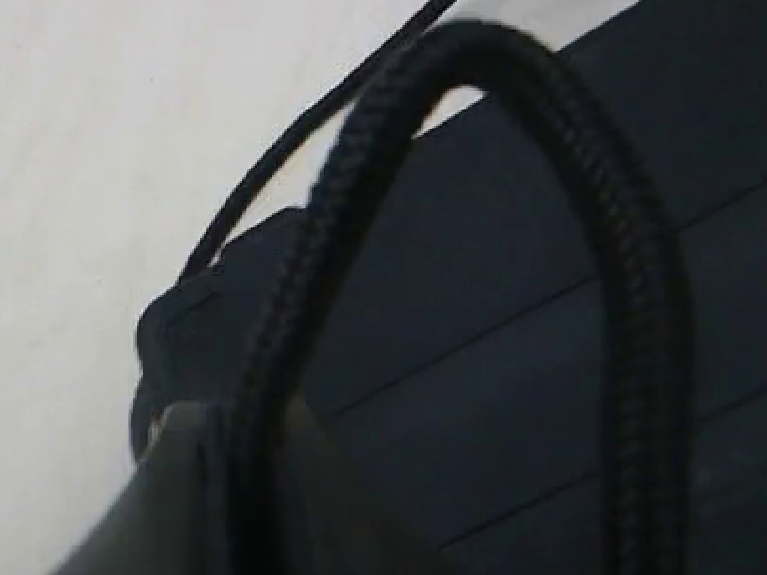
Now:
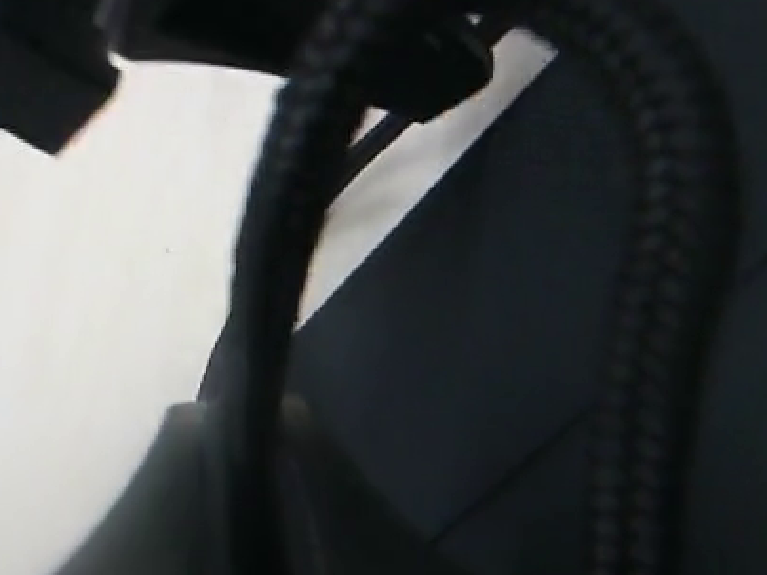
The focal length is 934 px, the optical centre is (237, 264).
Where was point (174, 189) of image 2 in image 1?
[158, 31]
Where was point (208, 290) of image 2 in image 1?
[194, 129]
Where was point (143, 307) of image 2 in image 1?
[114, 132]
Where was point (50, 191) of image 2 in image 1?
out of view
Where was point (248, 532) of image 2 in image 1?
on the gripper
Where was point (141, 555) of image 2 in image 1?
on the gripper
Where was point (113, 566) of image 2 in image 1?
on the gripper
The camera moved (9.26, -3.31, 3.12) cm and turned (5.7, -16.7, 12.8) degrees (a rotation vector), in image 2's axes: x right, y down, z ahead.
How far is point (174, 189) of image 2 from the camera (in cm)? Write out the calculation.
Match in image 1: (158, 31)
Lens distortion: small
Corrected for the turn = (158, 31) rotated by (-5.7, 16.7, -12.8) degrees = (390, 118)
Parallax in x = 390 - 174 = 216 px
Pixels from centre = 390 - 237 = 153 px
Depth = (focal length * move right - pixels from centre * move ahead) / parallax = (934 * 9.26 - 153 * 3.12) / 216 = (8648.84 - 477.36) / 216 = 8171.48 / 216 = 37.8 cm
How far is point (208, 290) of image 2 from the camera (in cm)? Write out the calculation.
Match in image 1: (194, 129)
Lens distortion: small
Corrected for the turn = (194, 129) rotated by (-5.7, 16.7, -12.8) degrees = (449, 203)
Parallax in x = 449 - 208 = 241 px
Pixels from centre = 449 - 237 = 212 px
Depth = (focal length * move right - pixels from centre * move ahead) / parallax = (934 * 9.26 - 212 * 3.12) / 241 = (8648.84 - 661.44) / 241 = 7987.4 / 241 = 33.1 cm
